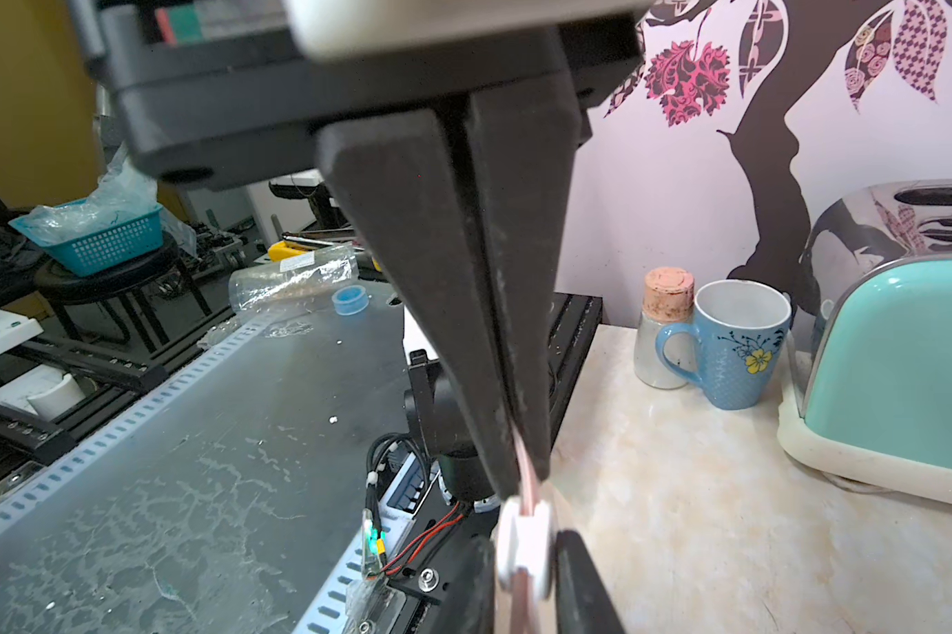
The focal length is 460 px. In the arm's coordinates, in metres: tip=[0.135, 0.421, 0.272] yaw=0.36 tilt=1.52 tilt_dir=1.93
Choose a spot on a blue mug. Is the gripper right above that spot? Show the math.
Blue mug: at (740, 311)
Going straight down, the gripper lands at: (527, 561)
Error right in the image ~ 0.200 m
Error up in the image ~ 0.330 m
Image right, in the arm's axes = (cos(yaw), sin(yaw)) = (cos(0.36), sin(0.36)) = (0.936, 0.352)
Image up, in the arm's axes = (-sin(yaw), cos(yaw)) = (-0.352, 0.936)
Move = error right * image right + error up * image up = 0.200 * (0.936, 0.352) + 0.330 * (-0.352, 0.936) = (0.071, 0.379) m
Goal = tip + move = (0.135, 0.421) + (0.071, 0.379) = (0.206, 0.800) m
Length of the move = sqrt(0.071**2 + 0.379**2) = 0.386 m
Lined up (within 0.02 m)? 0.386 >= 0.02, so no
